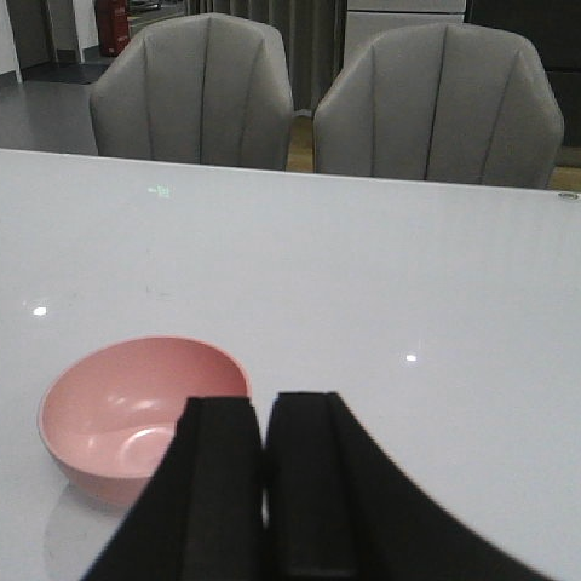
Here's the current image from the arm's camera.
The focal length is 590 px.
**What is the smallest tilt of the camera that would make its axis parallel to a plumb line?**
approximately 59 deg

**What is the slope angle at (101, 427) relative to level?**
approximately 28 deg

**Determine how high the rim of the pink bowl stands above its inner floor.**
approximately 1.9 in

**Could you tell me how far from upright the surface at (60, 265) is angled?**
approximately 90 deg

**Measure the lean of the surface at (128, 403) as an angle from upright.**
approximately 41 deg

